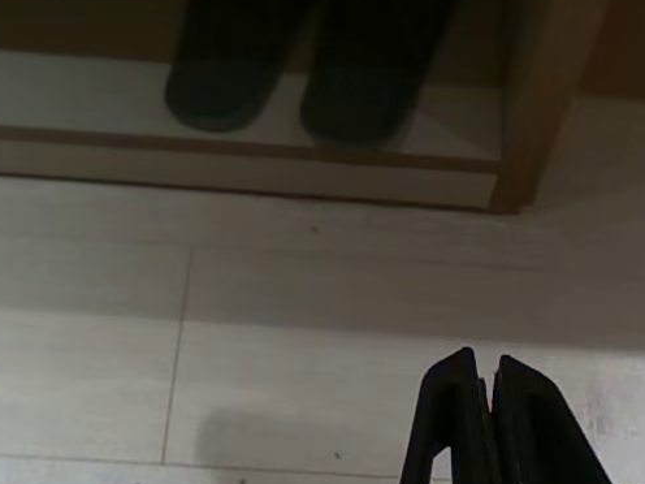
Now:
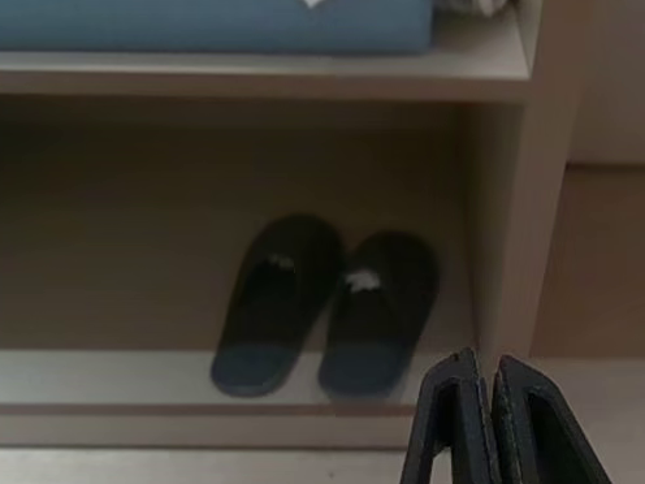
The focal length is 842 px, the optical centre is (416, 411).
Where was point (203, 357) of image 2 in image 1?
[156, 70]
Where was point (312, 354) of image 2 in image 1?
[295, 77]
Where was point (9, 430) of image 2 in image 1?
out of view
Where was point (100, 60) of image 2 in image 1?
out of view
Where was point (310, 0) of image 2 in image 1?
out of view
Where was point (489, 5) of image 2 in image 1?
out of view
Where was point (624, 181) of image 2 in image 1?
out of view
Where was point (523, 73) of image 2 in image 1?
out of view
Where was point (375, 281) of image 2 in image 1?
out of view
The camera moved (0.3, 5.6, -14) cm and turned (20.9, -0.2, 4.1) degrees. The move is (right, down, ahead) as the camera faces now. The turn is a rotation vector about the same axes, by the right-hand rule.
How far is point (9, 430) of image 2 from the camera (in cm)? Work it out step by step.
Same point in image 1: out of view, so can't triangulate
Estimated depth ≈ 86.9 cm
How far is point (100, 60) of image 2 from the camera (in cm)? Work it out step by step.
Same point in image 1: out of view, so can't triangulate
Estimated depth ≈ 59.1 cm
